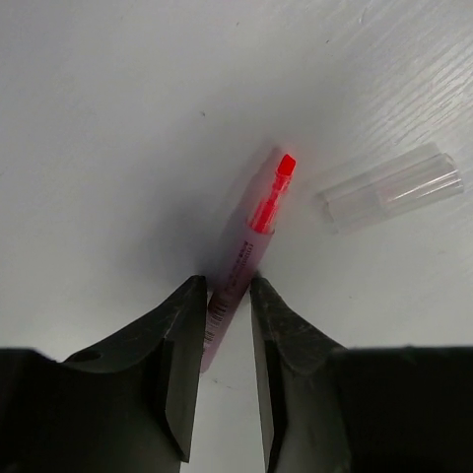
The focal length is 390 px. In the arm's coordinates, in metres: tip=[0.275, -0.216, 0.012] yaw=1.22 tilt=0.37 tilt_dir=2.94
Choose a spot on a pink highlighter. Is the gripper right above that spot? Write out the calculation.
Pink highlighter: at (240, 258)
Going straight down, the gripper lands at: (226, 284)
Gap right in the picture ≈ 0.006 m
Gap up in the picture ≈ 0.016 m
Picture right, in the arm's axes = (cos(yaw), sin(yaw)) = (cos(1.22), sin(1.22)) = (0.344, 0.939)
Picture up, in the arm's axes = (-sin(yaw), cos(yaw)) = (-0.939, 0.344)
Move = gap right * picture right + gap up * picture up = 0.006 * (0.344, 0.939) + 0.016 * (-0.939, 0.344) = (-0.013, 0.011) m
Target = tip + move = (0.275, -0.216) + (-0.013, 0.011) = (0.262, -0.205) m
Length of the move = sqrt((-0.013)^2 + 0.011^2) = 0.017 m
Lined up (within 0.02 m)? 0.017 < 0.02, so yes
